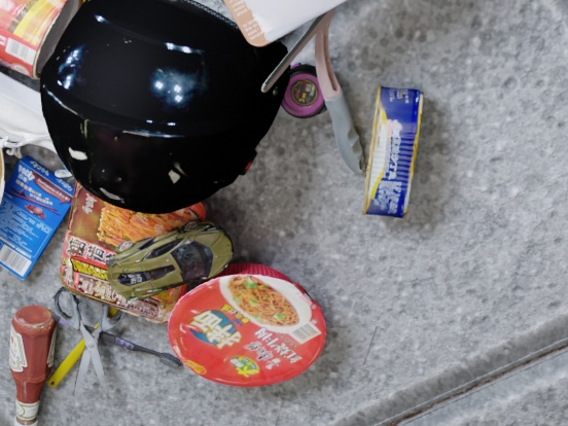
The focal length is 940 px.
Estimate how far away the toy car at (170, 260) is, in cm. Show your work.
Edges: (108, 281), (231, 241)
True size ~ 15.0 cm
Size in pixels = sqrt((231 - 108)**2 + (281 - 241)**2) = 129 px
Depth = focal length * true size / size in pixels = 940 * 15.0 / 129 = 109.3 cm
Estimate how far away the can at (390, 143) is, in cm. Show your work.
Edges: (401, 88), (384, 216)
True size ~ 14.0 cm
Size in pixels = sqrt((401 - 384)**2 + (216 - 88)**2) = 129 px
Depth = focal length * true size / size in pixels = 940 * 14.0 / 129 = 102.0 cm
